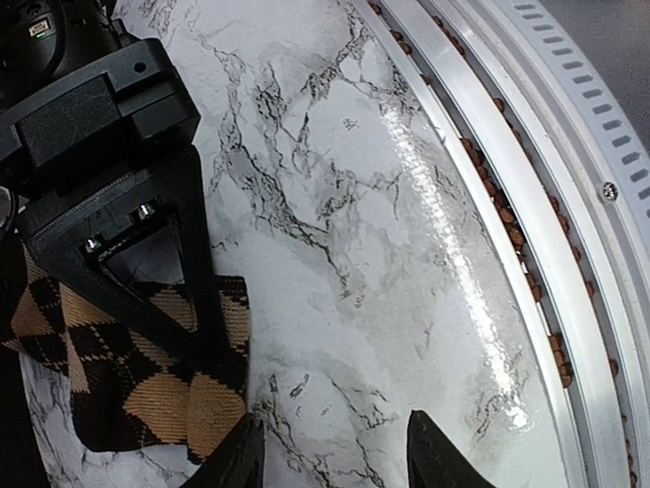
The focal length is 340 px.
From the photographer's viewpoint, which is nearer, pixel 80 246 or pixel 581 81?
pixel 80 246

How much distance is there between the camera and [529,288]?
0.135 meters

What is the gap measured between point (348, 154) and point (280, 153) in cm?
3.2

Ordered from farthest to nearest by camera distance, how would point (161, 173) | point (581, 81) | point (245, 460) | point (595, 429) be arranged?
point (581, 81), point (595, 429), point (161, 173), point (245, 460)

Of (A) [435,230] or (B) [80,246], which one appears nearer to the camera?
(B) [80,246]

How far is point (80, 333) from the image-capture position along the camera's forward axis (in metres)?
0.125

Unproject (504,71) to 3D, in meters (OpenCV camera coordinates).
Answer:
(0.094, -0.098, 0.154)

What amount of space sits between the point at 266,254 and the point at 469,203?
93 millimetres

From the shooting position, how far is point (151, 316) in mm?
108

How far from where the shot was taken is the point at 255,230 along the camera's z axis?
151mm

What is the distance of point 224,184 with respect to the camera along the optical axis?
0.515 feet

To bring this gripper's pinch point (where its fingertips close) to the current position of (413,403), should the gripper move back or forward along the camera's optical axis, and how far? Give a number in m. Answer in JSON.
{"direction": "forward", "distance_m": 0.038}

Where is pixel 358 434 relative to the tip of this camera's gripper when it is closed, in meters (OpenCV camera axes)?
(0.010, 0.025, 0.038)

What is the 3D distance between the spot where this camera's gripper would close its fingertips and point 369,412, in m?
0.044

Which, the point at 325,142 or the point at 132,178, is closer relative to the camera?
the point at 132,178

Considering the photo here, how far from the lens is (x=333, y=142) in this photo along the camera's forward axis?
15.4cm

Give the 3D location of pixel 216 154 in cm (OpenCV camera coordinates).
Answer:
(-5.7, -4.8, 16.1)

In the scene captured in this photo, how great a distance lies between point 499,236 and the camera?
14.0cm

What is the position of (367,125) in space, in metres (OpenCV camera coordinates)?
(0.017, -0.059, 0.154)

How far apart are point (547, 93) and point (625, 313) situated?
0.123 meters

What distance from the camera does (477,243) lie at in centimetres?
13.9

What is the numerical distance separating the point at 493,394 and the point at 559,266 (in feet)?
0.216

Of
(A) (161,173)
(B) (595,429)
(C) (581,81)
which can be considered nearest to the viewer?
(A) (161,173)

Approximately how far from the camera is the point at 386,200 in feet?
0.482

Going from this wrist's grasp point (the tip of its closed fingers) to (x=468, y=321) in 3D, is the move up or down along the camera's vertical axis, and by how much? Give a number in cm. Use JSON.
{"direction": "up", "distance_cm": 2.3}

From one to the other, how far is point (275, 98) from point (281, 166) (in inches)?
1.57

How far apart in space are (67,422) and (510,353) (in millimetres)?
243
